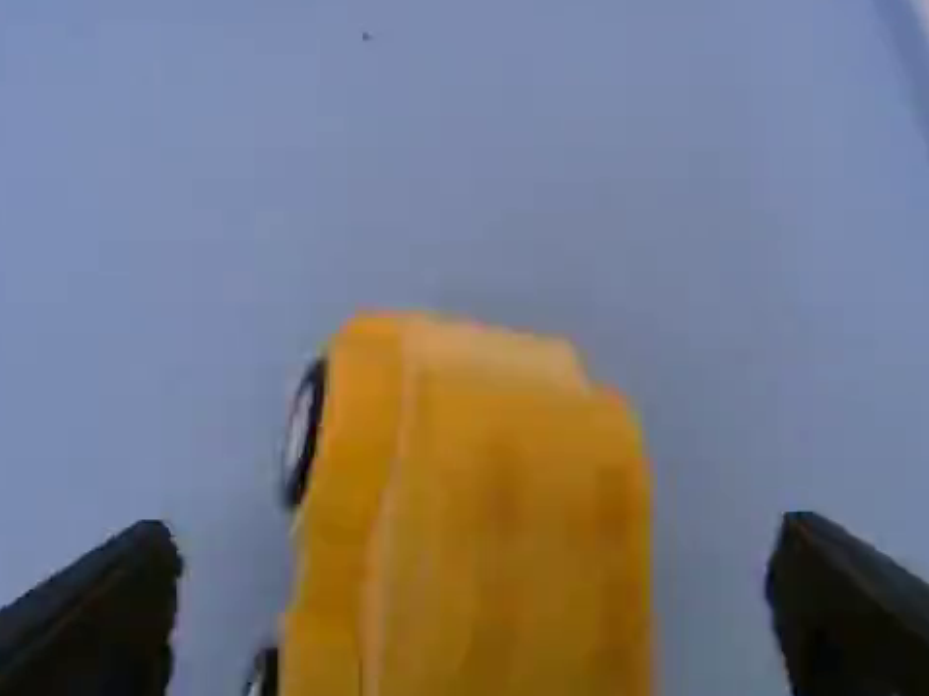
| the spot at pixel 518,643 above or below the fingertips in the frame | Below |
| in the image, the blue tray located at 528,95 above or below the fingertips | Above |
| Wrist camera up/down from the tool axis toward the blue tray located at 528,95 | Up |
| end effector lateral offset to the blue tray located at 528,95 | 1.3 centimeters to the right |
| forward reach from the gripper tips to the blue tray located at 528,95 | 13.4 centimeters |
